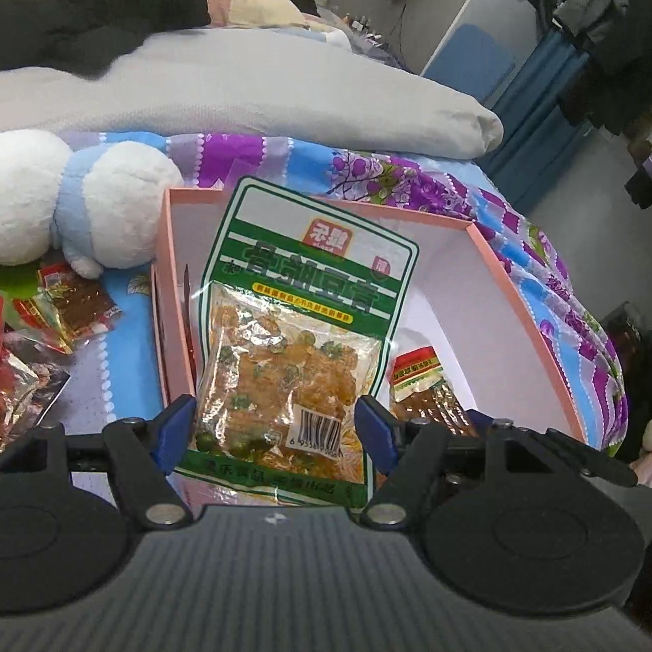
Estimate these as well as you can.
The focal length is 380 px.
How much jaw opening does the green snack bag @ [304, 286] require? A rough figure will do.
Answer:
90 mm
I want to know how far the green snack bag @ [304, 286] is from the camera. A rough figure will do.
Answer:
176 mm
Find the distance between the pink box @ [463, 302] and the camera. A rough figure will do.
Answer:
410 mm
